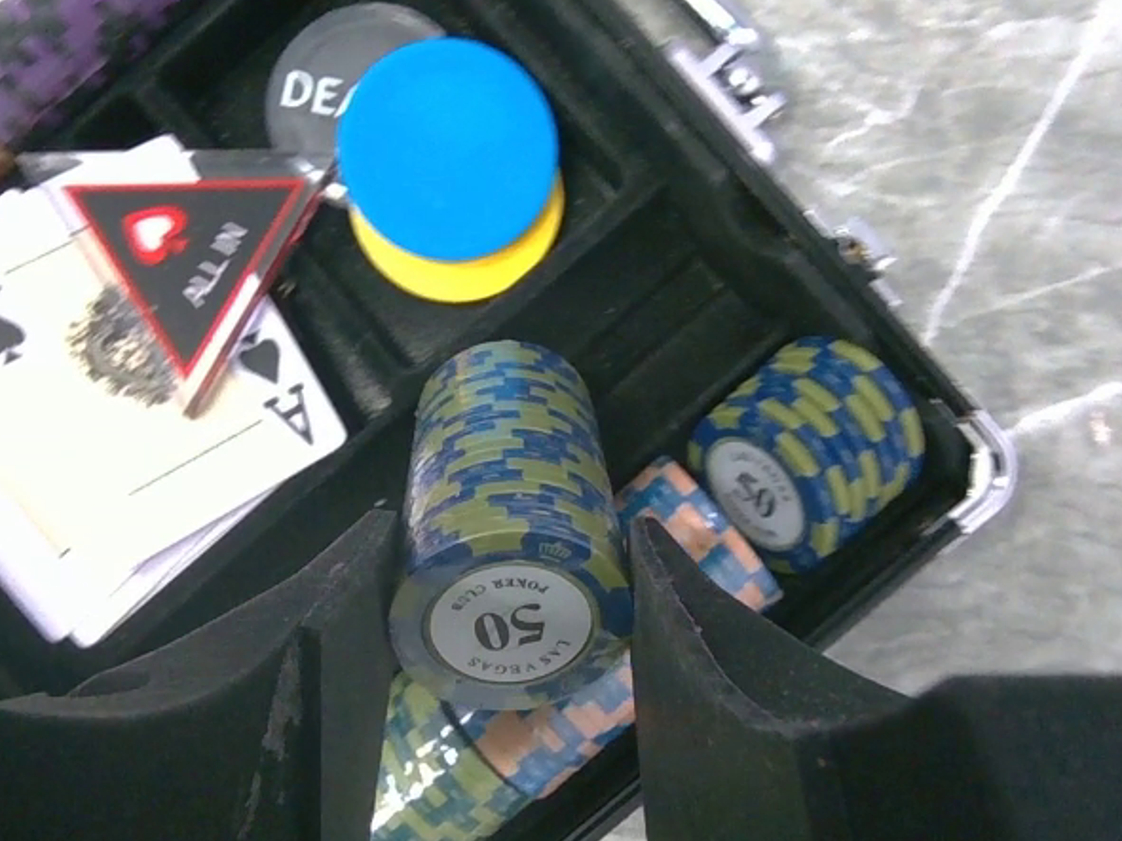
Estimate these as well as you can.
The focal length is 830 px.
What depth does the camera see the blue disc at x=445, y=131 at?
Maybe 18.7 cm.

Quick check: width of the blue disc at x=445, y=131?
Approximately 5.0 cm.

